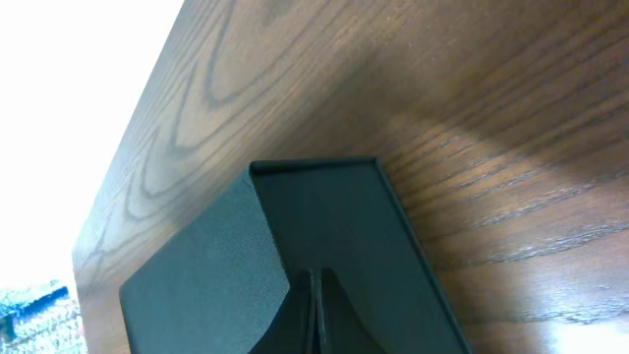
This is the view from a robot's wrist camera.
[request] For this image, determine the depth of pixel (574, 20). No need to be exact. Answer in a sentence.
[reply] Looking through the camera, pixel (574, 20) is about 110 millimetres away.
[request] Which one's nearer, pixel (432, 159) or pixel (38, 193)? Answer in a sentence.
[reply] Between pixel (432, 159) and pixel (38, 193), the one closer to the camera is pixel (432, 159).
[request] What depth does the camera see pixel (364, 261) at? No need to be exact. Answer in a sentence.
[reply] Looking through the camera, pixel (364, 261) is about 126 millimetres away.
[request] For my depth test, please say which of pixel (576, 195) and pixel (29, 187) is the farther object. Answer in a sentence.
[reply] Between pixel (576, 195) and pixel (29, 187), the greater distance from the camera belongs to pixel (29, 187).
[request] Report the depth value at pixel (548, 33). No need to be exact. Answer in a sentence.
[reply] Pixel (548, 33) is at a depth of 115 millimetres.
